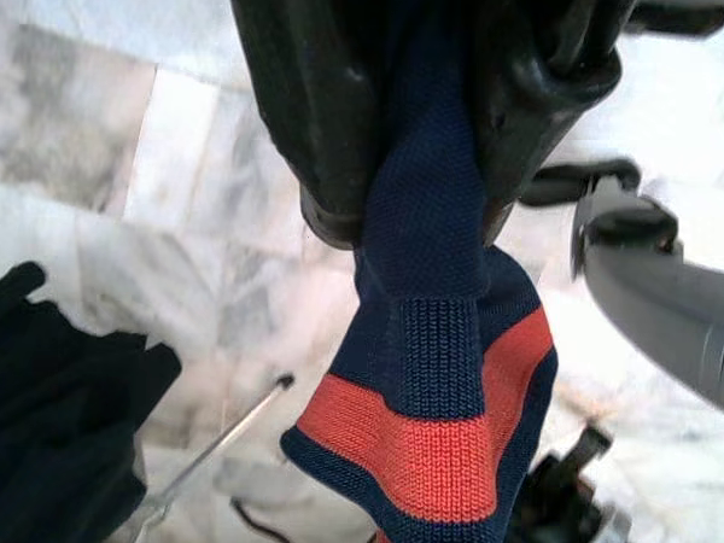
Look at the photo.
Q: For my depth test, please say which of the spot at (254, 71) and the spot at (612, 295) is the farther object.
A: the spot at (612, 295)
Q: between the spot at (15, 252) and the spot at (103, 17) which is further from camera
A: the spot at (15, 252)
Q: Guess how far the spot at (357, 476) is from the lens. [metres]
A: around 0.085 m
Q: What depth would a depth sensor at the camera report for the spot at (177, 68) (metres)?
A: around 0.768 m
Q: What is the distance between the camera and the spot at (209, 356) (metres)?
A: around 1.008 m
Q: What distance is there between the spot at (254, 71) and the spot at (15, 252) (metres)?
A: around 1.110 m
